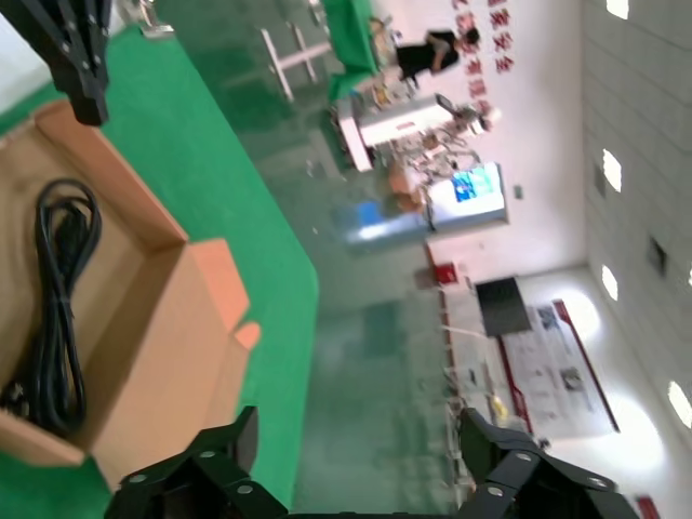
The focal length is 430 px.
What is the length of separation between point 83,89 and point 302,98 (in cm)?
381.1

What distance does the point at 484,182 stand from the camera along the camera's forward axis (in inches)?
217.09

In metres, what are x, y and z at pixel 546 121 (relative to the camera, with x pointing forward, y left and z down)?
(4.935, -2.327, -1.641)

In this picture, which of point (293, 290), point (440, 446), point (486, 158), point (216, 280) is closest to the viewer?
point (216, 280)

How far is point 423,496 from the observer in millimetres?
3512

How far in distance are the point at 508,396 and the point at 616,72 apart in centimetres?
366.8

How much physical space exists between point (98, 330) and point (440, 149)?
5.24 metres

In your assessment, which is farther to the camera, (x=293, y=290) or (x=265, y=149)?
(x=265, y=149)

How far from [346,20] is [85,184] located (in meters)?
2.91

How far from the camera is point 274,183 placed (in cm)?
291.7

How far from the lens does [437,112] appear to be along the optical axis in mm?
4399

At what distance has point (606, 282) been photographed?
5.44 metres

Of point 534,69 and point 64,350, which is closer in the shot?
point 64,350

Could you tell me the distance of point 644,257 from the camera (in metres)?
4.44

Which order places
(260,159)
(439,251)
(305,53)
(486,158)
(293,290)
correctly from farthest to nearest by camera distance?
(439,251) → (486,158) → (305,53) → (260,159) → (293,290)

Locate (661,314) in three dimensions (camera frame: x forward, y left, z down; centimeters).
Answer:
(437.2, -326.7, 55.0)

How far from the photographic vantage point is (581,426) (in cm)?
462.1

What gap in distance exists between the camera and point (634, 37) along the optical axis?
3769mm

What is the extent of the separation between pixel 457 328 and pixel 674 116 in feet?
11.16

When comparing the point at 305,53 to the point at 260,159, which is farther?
the point at 305,53

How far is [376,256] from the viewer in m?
4.35

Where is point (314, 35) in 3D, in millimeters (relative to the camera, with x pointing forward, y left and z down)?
(4155, 336, -2234)

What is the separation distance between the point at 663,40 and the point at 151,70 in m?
4.36
